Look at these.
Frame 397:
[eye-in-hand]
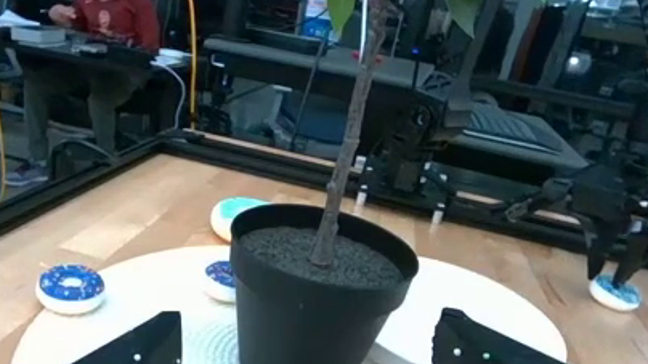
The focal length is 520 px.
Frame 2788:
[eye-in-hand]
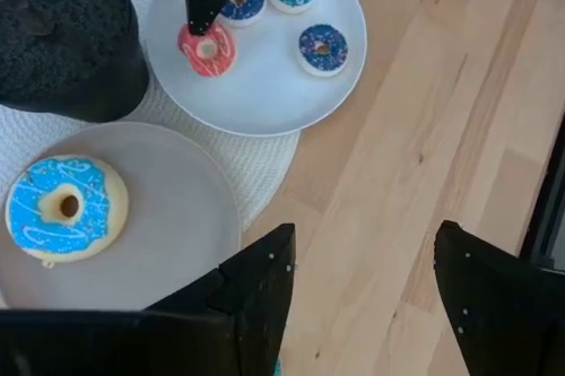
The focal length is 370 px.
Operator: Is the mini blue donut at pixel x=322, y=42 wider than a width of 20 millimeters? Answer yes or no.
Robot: Yes.
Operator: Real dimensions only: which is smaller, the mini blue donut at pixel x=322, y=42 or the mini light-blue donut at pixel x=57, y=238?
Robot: The mini blue donut.
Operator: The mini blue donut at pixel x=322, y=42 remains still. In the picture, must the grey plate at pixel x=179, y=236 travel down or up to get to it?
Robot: Up.
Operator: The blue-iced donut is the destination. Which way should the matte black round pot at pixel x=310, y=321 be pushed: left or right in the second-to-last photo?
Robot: Left.
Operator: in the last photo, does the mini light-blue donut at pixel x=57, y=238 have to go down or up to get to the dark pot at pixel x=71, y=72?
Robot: Up.
